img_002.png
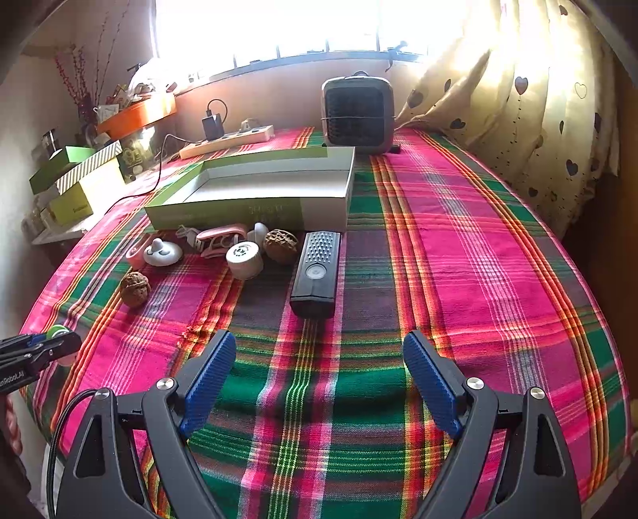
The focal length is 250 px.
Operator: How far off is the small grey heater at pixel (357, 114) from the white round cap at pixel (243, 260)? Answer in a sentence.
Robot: The actual distance between the white round cap at pixel (243, 260) and the small grey heater at pixel (357, 114) is close to 11.6 in.
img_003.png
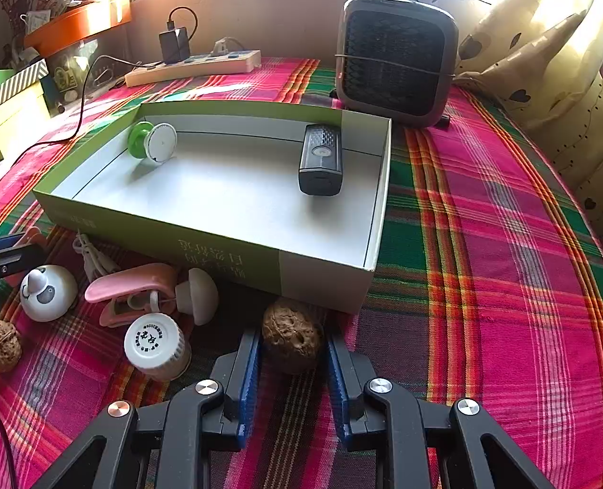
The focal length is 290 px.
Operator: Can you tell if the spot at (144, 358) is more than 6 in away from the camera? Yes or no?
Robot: no
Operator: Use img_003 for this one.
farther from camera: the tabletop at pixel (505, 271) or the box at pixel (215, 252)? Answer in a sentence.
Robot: Between the tabletop at pixel (505, 271) and the box at pixel (215, 252), the object deeper in the scene is the tabletop.
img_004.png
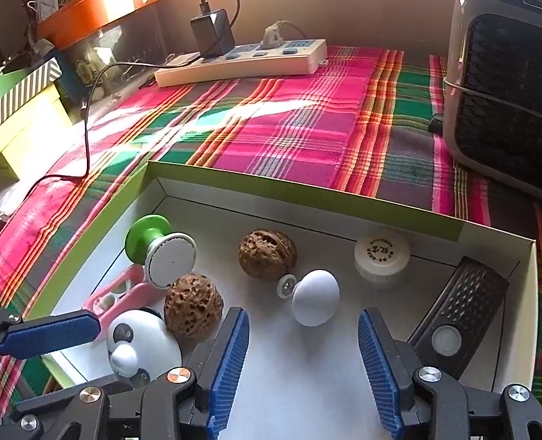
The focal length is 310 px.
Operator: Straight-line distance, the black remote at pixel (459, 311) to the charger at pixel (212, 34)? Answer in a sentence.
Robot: The straight-line distance between the black remote at pixel (459, 311) and the charger at pixel (212, 34) is 16.5 in.
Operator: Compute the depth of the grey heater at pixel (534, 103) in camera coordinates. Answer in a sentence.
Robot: The estimated depth of the grey heater at pixel (534, 103) from the camera is 4.6 in.
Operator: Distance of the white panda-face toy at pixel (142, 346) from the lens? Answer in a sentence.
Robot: The white panda-face toy at pixel (142, 346) has a depth from the camera of 5.0 in.
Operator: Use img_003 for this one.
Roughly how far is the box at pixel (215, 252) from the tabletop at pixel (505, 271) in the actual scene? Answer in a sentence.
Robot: The real-world distance between the box at pixel (215, 252) and the tabletop at pixel (505, 271) is approximately 6.7 in.
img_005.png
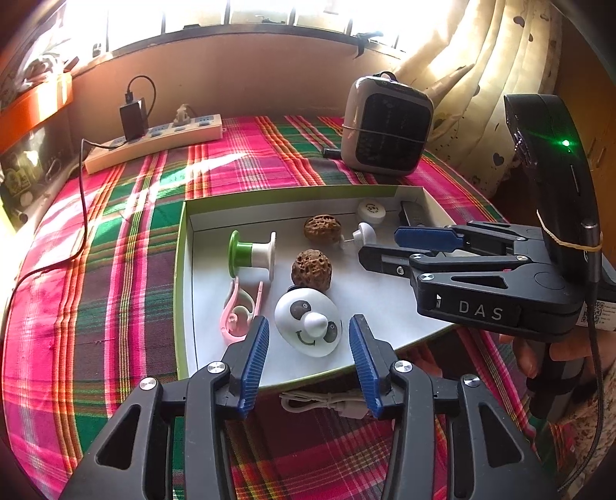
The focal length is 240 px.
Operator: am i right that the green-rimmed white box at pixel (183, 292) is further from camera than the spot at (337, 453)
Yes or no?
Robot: yes
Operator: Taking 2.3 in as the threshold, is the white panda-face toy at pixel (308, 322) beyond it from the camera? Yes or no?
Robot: yes
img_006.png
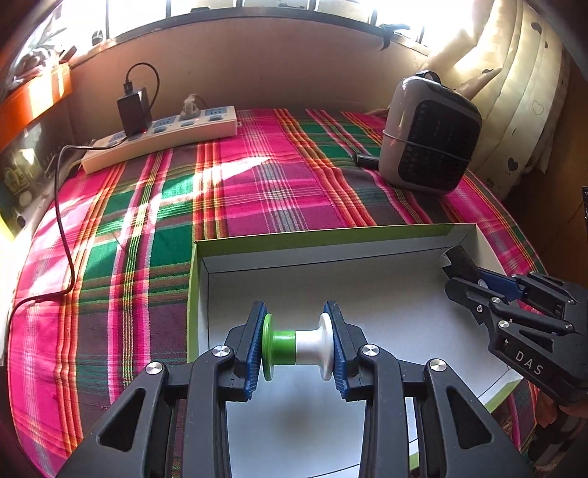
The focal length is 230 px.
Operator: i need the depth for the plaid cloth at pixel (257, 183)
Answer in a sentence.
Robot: The photo places the plaid cloth at pixel (257, 183) at a depth of 8.5 in.
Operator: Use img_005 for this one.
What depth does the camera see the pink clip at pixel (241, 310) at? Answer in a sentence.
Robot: The camera's distance to the pink clip at pixel (241, 310) comes out to 5.4 in.
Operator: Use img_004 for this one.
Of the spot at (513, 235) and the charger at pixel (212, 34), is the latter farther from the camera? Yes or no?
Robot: yes
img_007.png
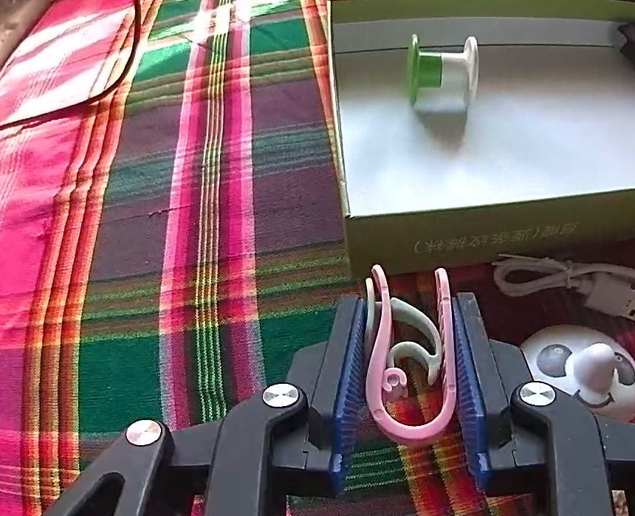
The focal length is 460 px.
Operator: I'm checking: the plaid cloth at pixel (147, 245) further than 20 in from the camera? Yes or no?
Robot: no
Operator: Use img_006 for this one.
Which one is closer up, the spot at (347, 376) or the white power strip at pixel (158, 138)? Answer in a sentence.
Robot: Depth-wise, of the spot at (347, 376) and the white power strip at pixel (158, 138), the nearer is the spot at (347, 376).
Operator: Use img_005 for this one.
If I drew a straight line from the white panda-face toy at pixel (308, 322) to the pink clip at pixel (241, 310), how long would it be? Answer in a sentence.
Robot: Measured in 3D, the distance from the white panda-face toy at pixel (308, 322) to the pink clip at pixel (241, 310) is 1.6 in.
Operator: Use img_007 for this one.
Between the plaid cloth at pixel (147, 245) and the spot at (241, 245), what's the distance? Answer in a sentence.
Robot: Between the plaid cloth at pixel (147, 245) and the spot at (241, 245), the distance is 1.7 in.
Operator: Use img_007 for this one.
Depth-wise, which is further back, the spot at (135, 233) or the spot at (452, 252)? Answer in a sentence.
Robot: Ranking the spot at (135, 233) and the spot at (452, 252) by depth, the farther comes out as the spot at (135, 233).
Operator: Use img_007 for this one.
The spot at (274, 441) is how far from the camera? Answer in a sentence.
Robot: The z-distance from the camera to the spot at (274, 441) is 3.0 in.
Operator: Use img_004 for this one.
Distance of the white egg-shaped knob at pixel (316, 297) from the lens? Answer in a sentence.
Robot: The white egg-shaped knob at pixel (316, 297) has a depth from the camera of 5.0 in.
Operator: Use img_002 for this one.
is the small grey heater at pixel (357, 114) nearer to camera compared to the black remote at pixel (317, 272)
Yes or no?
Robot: no
